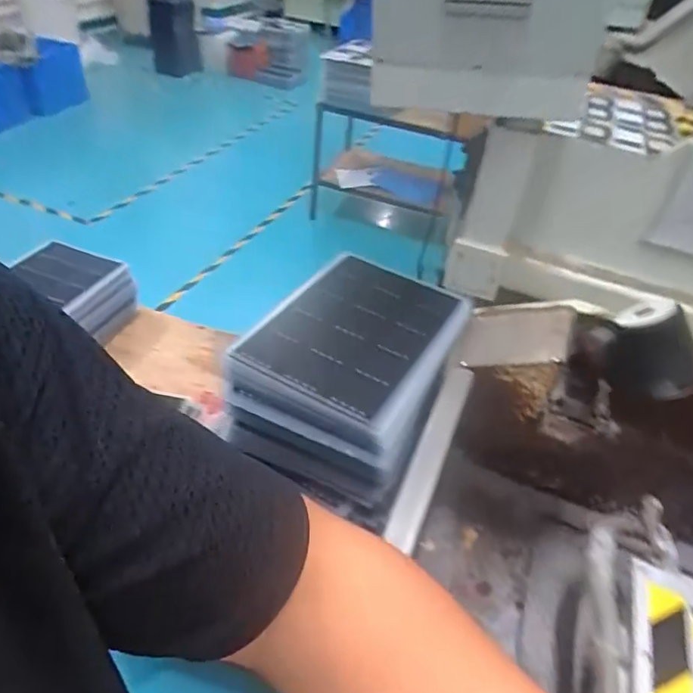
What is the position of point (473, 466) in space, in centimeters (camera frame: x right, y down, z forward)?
(21.7, 20.5, 90.4)

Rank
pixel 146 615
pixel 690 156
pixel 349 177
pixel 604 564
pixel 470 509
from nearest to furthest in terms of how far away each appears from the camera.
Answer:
pixel 146 615
pixel 604 564
pixel 470 509
pixel 690 156
pixel 349 177

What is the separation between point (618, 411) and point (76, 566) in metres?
0.723

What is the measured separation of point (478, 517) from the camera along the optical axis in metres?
0.849

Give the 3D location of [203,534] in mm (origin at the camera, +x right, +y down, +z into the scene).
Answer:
(-61, 80, 227)

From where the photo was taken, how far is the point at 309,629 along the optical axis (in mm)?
256

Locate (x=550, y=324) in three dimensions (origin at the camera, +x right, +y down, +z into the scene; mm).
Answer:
(251, -27, 650)

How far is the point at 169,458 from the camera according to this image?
0.747 ft

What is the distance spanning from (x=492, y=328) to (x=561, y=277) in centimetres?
65.9

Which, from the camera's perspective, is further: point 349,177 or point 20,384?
point 349,177

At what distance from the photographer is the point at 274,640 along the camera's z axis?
0.841 feet

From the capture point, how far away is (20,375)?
0.624ft

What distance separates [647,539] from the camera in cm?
65.0

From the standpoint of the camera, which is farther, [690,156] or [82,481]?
[690,156]

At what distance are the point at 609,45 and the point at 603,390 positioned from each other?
2.053 m

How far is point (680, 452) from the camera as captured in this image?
0.752 metres

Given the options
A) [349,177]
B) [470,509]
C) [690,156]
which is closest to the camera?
[470,509]

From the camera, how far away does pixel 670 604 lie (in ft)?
1.874

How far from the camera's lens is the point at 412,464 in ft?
1.813

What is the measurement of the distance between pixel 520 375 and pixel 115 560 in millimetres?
502

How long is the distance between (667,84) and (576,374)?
2202 millimetres

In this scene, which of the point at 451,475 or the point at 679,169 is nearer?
the point at 451,475

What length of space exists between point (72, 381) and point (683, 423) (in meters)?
0.769
